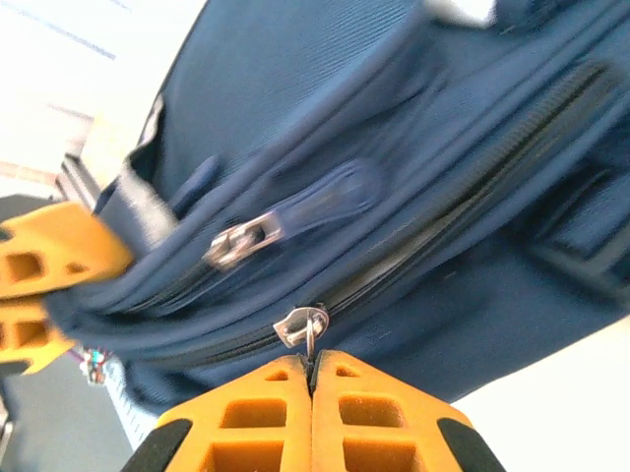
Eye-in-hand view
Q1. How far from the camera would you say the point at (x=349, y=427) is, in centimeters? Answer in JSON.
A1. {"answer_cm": 6}

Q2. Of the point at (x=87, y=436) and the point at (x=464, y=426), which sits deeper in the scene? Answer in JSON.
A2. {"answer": "point at (x=87, y=436)"}

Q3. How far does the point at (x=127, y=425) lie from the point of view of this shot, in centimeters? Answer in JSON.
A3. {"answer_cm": 39}

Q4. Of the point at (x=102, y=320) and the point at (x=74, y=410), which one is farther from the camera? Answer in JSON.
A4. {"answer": "point at (x=74, y=410)"}

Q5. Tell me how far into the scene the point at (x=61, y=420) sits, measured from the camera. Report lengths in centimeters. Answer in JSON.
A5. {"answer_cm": 49}

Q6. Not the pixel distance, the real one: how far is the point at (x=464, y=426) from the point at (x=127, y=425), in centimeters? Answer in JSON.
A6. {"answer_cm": 42}

